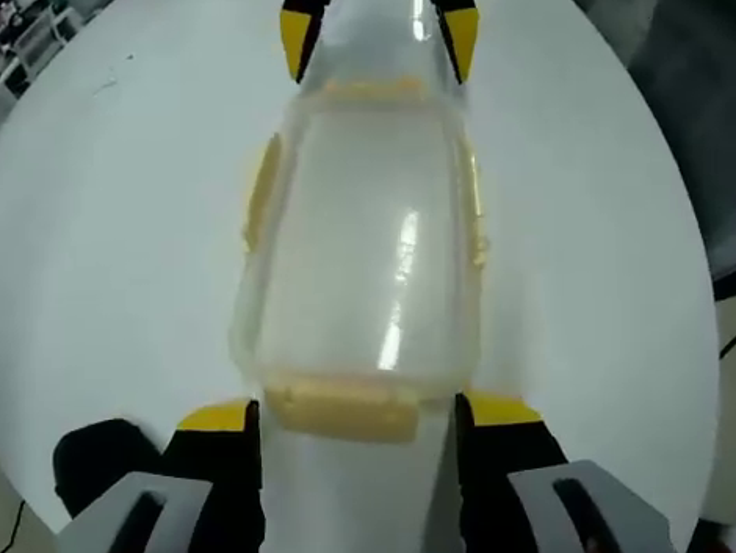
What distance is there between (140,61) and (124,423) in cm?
40.4

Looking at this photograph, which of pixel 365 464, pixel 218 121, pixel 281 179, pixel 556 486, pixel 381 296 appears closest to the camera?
pixel 556 486

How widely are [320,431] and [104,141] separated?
31.4cm

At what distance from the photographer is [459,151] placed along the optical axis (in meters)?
0.181

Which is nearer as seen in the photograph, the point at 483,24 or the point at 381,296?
the point at 381,296

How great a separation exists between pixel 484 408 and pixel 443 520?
72 mm

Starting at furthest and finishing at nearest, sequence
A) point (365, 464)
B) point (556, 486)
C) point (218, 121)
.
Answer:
point (218, 121), point (365, 464), point (556, 486)

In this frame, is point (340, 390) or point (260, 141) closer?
point (340, 390)

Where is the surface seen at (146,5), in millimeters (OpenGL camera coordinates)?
(-462, 550, -394)

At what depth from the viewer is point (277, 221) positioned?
0.568 ft

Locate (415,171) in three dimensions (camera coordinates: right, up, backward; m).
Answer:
(0.027, 0.058, -0.178)

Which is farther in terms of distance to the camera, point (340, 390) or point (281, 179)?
point (281, 179)

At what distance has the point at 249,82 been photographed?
222 millimetres

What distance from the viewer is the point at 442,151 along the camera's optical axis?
181 mm

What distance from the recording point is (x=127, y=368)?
5.92 inches

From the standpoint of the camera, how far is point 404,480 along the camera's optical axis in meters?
0.126

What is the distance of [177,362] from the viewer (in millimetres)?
150

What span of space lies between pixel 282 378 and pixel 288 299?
38 millimetres

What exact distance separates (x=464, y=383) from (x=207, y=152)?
21.0 cm

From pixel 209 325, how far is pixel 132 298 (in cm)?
6.2

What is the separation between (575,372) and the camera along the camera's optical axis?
5.29 inches

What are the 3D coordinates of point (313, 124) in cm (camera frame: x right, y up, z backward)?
(-3.5, 9.7, -19.6)

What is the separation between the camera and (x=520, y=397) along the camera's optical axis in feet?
0.439
